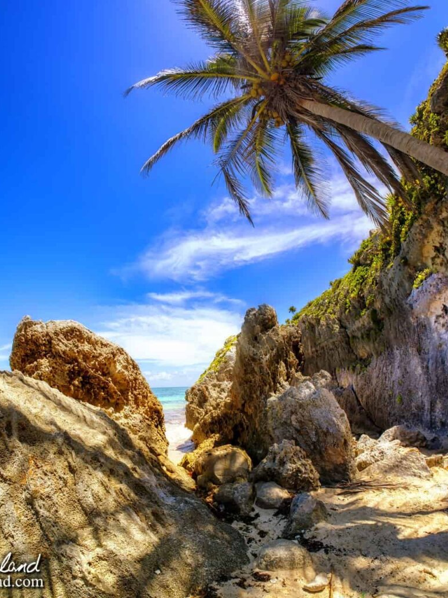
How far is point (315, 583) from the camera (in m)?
3.035
